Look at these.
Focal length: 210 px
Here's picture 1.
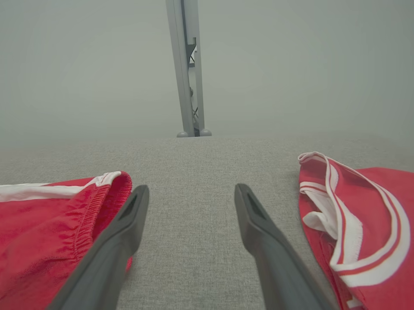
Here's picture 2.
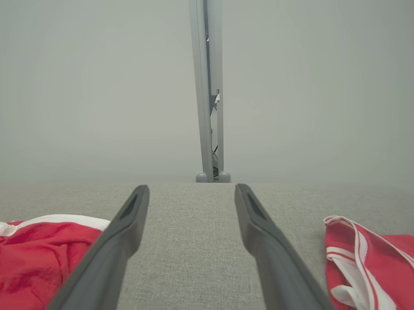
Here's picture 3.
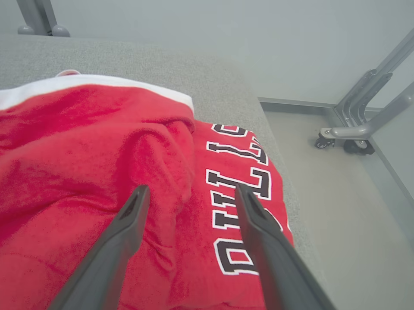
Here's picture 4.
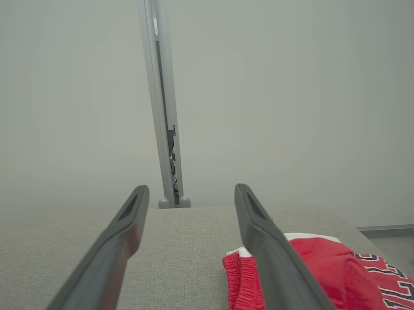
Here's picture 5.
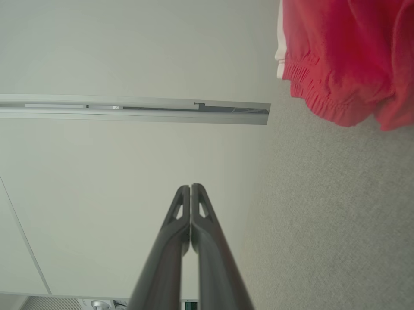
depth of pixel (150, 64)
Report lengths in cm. 66.4 centimeters
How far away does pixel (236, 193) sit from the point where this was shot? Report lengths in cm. 84.0 centimeters
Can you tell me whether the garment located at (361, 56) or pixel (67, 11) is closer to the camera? the garment located at (361, 56)
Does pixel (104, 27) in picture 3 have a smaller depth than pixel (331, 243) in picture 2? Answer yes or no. no
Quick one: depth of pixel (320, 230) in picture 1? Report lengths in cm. 20.2 centimeters
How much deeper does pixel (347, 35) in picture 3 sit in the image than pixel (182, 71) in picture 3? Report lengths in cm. 29.6 centimeters
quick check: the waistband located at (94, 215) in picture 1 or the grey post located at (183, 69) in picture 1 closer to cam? the waistband
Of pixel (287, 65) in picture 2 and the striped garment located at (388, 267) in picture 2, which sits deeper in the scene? pixel (287, 65) in picture 2
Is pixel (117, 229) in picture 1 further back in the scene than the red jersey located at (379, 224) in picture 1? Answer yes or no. no
